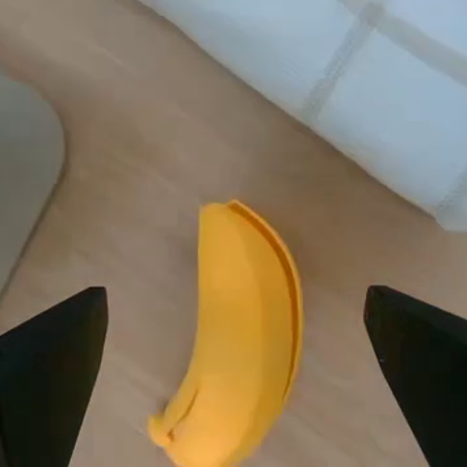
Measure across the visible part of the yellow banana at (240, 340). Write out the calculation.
Real size ≈ 3.5 cm
Opposite edges: (195, 330), (299, 355)
Apparent size = √((299 − 195)² + (355 − 330)²) = 107 px
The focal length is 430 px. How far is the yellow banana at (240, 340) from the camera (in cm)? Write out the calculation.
Distance from the camera = focal length × real size / apparent size = 430 × 3.5 / 107 = 14.1 cm
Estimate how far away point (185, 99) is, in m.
0.154
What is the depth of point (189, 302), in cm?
16.4
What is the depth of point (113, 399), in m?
0.177
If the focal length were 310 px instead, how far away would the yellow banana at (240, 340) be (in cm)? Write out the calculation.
Distance from the camera = focal length × real size / apparent size = 310 × 3.5 / 107 = 10.1 cm
